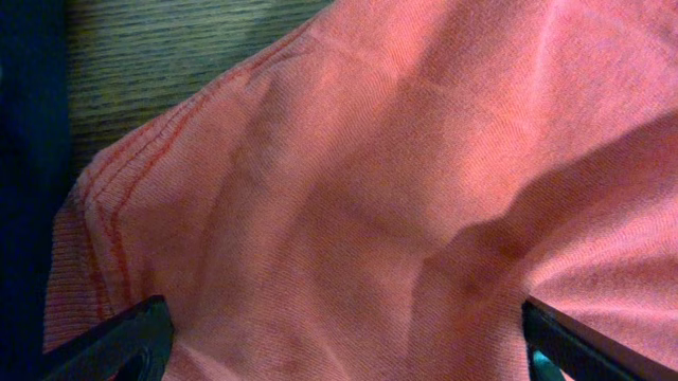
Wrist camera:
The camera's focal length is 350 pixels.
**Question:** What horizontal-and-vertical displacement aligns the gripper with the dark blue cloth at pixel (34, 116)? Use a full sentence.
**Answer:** For a straight-on approach to the dark blue cloth, shift the end effector 3.1 in left and 2.0 in up.

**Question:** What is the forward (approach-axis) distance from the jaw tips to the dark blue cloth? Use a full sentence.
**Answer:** Depth-wise, along the approach, the dark blue cloth lies in front of the fingers by 0.7 in.

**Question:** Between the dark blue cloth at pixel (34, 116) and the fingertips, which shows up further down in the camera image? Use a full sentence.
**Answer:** The fingertips are further down in the camera image.

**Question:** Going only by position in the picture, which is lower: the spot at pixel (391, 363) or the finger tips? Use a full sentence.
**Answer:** The spot at pixel (391, 363) is lower in the picture.

